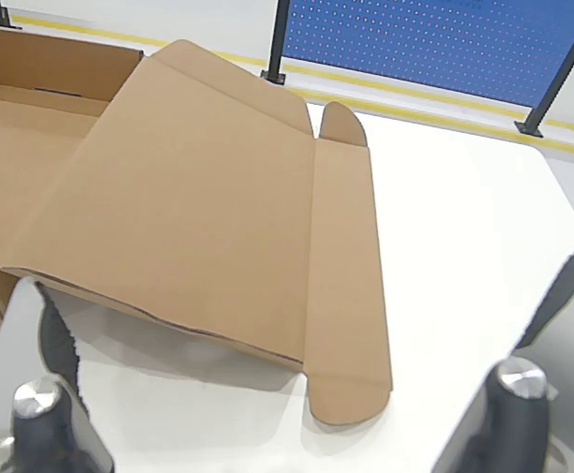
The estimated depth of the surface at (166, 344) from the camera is 0.309 m.
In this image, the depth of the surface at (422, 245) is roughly 0.426 m.
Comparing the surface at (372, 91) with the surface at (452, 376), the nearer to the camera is the surface at (452, 376).
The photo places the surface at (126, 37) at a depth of 2.408 m.
